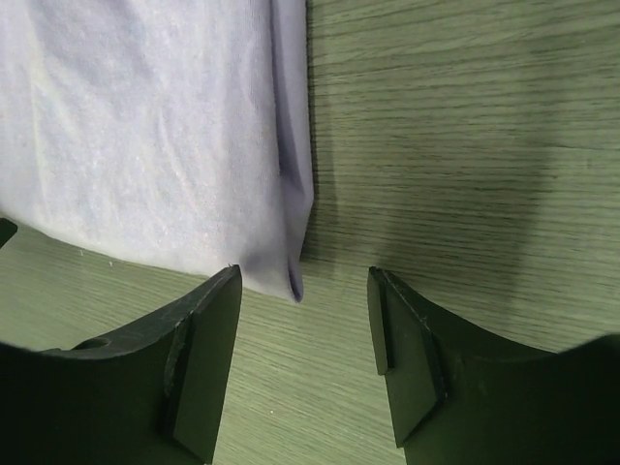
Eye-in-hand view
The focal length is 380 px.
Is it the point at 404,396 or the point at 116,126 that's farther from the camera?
point at 116,126
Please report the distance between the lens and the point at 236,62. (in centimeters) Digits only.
14.6
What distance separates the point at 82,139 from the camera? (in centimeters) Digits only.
20.8
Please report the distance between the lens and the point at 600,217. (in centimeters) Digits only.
11.0
